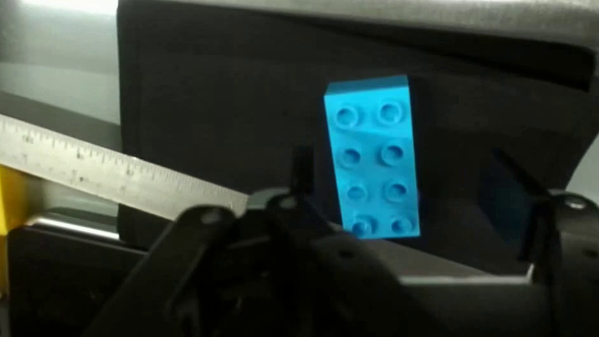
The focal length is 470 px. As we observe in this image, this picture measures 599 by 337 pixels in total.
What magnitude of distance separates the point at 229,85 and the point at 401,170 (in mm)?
87

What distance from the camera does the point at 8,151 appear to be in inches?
9.40

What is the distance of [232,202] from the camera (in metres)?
0.229

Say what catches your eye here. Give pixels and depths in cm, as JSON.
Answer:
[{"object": "black case", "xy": [213, 81], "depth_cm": 21.5}, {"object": "light-blue lego brick", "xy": [377, 168], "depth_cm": 19.5}, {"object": "metal ruler", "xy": [66, 158], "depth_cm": 23.5}]

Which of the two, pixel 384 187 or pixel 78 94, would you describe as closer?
pixel 384 187

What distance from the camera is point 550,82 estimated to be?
7.56 inches

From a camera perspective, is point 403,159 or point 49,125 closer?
point 403,159

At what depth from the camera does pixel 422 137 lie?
0.208 metres

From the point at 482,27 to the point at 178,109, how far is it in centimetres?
14.2

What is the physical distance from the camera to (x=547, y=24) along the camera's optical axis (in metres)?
0.138

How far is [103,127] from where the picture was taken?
24.7 cm

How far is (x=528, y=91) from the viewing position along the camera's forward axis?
19.4 cm

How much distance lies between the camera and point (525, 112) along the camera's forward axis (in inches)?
7.77

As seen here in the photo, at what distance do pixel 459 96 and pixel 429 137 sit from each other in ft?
0.073

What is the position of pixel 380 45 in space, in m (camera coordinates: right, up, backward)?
(0.035, 0.053, -0.196)

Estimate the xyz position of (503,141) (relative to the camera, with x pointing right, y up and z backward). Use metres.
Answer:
(0.091, 0.012, -0.203)

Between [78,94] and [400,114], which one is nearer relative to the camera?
[400,114]

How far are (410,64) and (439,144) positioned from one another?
39 mm
